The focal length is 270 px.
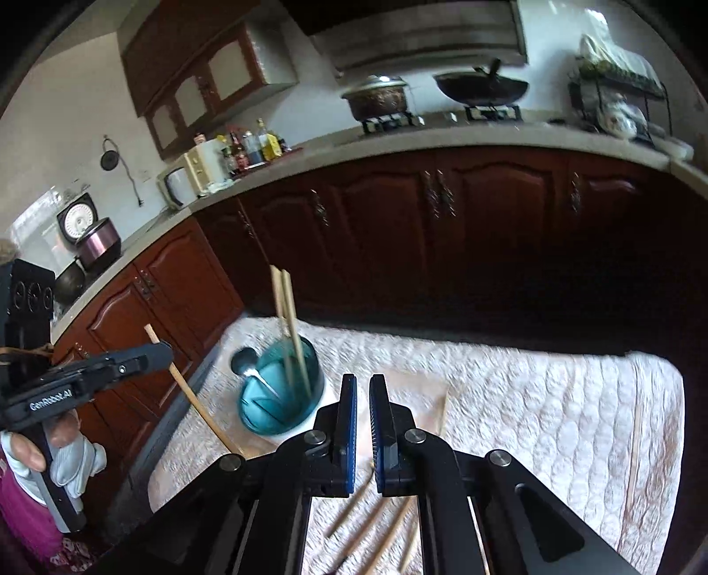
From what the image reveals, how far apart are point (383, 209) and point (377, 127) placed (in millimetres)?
383

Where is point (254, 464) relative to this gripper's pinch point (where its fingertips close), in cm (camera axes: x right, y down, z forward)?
(-3.2, 0.8, -6.0)

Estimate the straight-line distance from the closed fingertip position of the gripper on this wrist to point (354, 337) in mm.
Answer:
293

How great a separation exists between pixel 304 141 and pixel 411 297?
3.395 ft

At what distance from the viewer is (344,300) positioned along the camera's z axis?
120.8 centimetres

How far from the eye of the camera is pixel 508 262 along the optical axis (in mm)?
777

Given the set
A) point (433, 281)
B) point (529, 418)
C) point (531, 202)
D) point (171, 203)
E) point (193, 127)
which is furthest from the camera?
point (171, 203)

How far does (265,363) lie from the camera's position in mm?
345

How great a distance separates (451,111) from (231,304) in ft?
5.032

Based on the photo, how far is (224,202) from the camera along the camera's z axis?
103.8 cm

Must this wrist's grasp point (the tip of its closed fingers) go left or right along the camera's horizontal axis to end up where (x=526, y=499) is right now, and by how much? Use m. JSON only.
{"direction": "right", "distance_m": 0.046}

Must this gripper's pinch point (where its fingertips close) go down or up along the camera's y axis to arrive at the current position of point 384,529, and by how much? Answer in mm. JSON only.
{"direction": "down", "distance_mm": 211}

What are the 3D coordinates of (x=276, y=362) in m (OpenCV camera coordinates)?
(-0.106, 0.063, 0.349)

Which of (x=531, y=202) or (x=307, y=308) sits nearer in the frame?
(x=531, y=202)

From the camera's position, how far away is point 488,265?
818 millimetres

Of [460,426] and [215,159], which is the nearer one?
[460,426]

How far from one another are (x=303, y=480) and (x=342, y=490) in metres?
0.012

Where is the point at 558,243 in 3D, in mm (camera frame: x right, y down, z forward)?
(617, -220, 648)

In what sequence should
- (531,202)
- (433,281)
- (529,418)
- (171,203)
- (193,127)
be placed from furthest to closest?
(171,203) → (193,127) → (433,281) → (531,202) → (529,418)

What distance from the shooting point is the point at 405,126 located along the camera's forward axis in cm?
78.8

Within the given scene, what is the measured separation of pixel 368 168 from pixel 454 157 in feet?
0.866

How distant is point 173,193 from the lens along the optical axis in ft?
3.616

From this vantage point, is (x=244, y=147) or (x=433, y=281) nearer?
(x=433, y=281)

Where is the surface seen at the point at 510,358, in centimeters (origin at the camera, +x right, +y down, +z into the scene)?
(19.8, 5.7, 30.9)

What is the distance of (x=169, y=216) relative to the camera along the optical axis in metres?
1.154

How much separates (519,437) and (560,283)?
28.35 inches

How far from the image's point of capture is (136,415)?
0.948 meters
